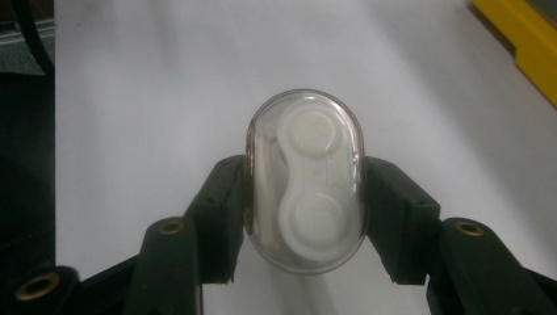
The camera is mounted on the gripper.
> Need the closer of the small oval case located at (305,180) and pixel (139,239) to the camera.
the small oval case located at (305,180)
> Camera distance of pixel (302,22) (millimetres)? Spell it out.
two hundred sixteen millimetres
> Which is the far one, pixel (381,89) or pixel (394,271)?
pixel (381,89)
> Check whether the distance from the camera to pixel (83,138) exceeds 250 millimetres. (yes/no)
no
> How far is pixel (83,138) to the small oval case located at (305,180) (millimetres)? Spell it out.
one hundred forty-eight millimetres
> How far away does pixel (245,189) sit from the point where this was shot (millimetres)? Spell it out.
ninety millimetres
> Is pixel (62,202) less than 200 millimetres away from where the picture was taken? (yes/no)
yes
